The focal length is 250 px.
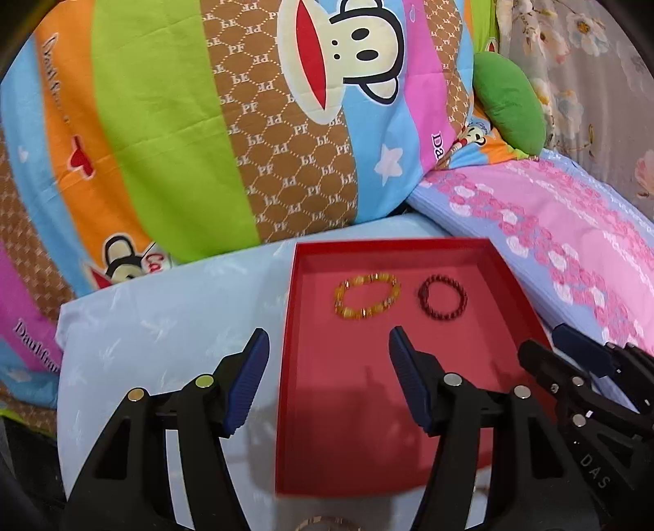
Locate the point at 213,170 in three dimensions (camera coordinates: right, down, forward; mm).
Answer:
(-130, -109, 254)

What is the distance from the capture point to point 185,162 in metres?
0.235

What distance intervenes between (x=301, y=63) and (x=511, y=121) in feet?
1.990

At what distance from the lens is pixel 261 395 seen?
20.1 centimetres

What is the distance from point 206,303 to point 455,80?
0.612m

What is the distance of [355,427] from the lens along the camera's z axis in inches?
6.95

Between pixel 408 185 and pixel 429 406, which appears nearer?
pixel 429 406

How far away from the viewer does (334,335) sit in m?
0.243

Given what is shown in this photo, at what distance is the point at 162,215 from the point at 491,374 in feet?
1.336

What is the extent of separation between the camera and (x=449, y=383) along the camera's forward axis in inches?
2.82

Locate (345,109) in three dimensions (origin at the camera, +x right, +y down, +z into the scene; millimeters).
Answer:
(22, -192, 267)

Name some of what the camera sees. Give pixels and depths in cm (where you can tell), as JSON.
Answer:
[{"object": "pale blue cloth", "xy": [164, 327], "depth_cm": 25.5}, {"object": "yellow bead bracelet", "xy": [366, 296]}, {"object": "large cartoon-monkey quilt", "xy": [245, 123], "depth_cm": 23.6}, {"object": "dark red bead bracelet", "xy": [444, 297]}, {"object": "shallow red tray", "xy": [286, 351], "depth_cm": 18.9}]

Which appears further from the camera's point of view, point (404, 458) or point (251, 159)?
point (251, 159)

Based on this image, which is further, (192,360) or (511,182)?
(511,182)

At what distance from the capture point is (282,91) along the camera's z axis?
22.7 centimetres

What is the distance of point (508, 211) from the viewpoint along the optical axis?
1.050ft

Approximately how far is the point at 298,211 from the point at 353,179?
8.4 centimetres

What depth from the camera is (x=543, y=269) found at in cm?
23.6
